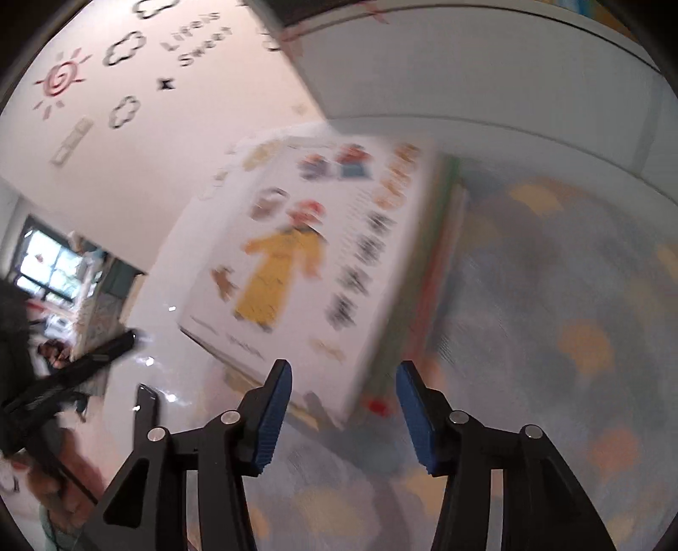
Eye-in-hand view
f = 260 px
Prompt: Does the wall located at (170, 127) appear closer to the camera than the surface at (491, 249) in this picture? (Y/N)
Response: N

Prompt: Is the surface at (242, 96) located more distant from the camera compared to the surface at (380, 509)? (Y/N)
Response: Y

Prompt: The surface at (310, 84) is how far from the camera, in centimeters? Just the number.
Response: 29

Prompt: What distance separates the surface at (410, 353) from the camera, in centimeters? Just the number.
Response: 12

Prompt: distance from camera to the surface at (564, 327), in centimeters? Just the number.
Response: 9

